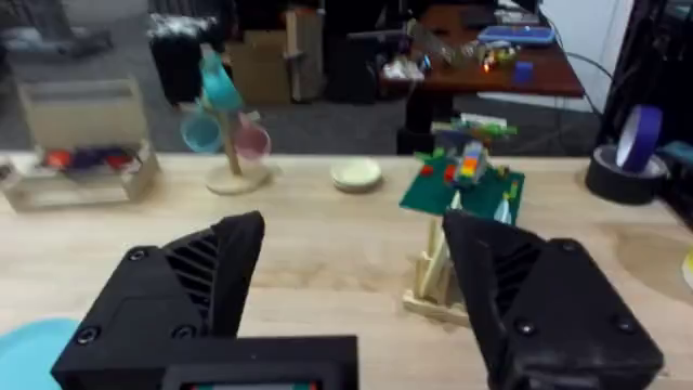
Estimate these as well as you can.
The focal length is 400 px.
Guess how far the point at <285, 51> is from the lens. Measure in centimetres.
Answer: 316.6 centimetres
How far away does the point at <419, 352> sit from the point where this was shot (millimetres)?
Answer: 383 millimetres
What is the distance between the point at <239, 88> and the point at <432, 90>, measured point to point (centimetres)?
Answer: 230.0 centimetres
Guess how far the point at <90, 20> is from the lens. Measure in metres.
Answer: 5.715 metres
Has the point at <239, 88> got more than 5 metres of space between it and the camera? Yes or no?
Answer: no
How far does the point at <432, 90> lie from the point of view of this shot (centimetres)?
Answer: 139.1 centimetres
